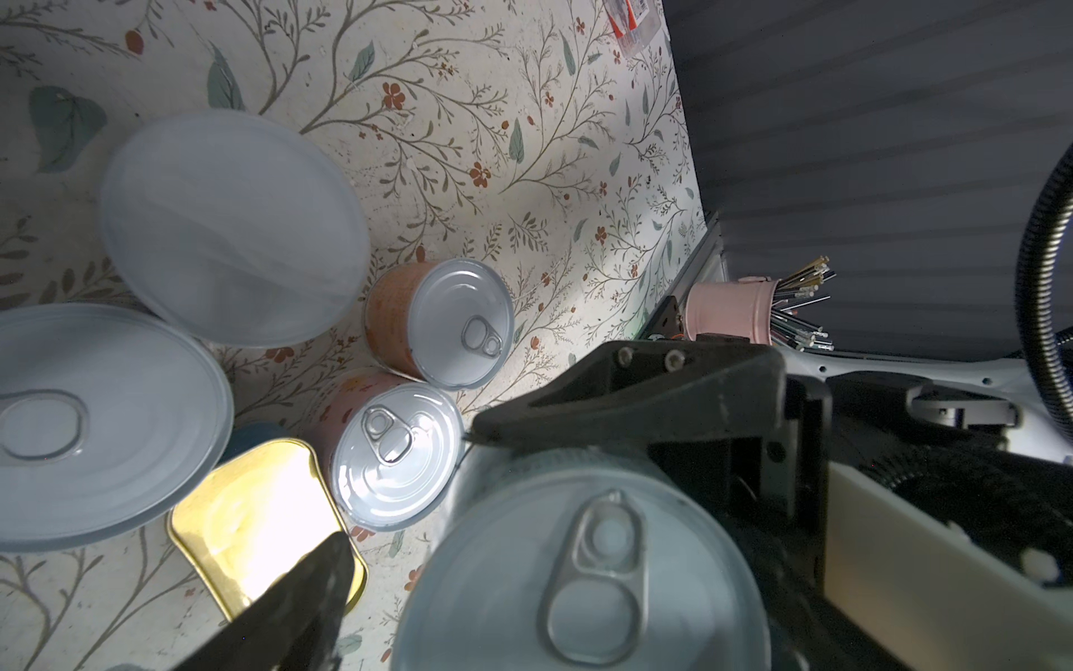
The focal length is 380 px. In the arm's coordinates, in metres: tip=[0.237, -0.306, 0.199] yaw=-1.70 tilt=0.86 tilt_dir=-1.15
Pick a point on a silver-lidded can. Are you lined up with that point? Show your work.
Silver-lidded can: pixel (581, 581)
Spot straight below the gripper: (533, 554)
Gap right in the image ≈ -0.007 m, ignoring height (the point only appears right of the landing spot because of the viewpoint)
Gap up in the image ≈ 0.007 m, ignoring height (the point only appears below the landing spot because of the viewpoint)
Image right, in the arm's axes = (cos(yaw), sin(yaw)) = (cos(-1.70), sin(-1.70)) = (-0.129, -0.992)
Image up, in the arm's axes = (-sin(yaw), cos(yaw)) = (0.992, -0.129)
Move = gap right * image right + gap up * image up = -0.007 * (-0.129, -0.992) + 0.007 * (0.992, -0.129) = (0.008, 0.006) m
Target = tip + move = (0.237, -0.306) + (0.008, 0.006) = (0.245, -0.300) m
Length of the move = sqrt(0.008^2 + 0.006^2) = 0.010 m
Lined up (within 0.02 m)? 0.010 < 0.02, so yes
